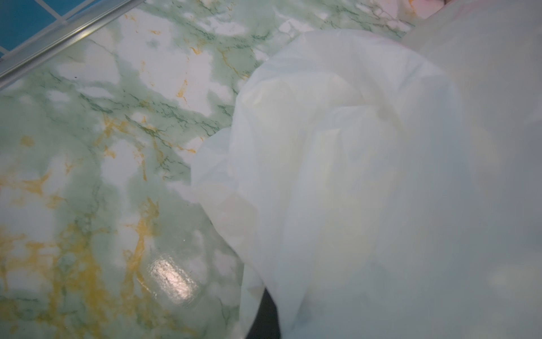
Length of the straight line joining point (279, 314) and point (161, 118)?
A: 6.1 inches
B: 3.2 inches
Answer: A
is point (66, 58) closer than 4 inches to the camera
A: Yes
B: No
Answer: B
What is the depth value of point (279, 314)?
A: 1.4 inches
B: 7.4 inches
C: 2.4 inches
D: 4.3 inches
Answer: C
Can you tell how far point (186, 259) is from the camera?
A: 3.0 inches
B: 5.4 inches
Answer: B
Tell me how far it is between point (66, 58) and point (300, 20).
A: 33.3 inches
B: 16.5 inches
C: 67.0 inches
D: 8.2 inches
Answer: D
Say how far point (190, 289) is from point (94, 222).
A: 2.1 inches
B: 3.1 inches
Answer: B
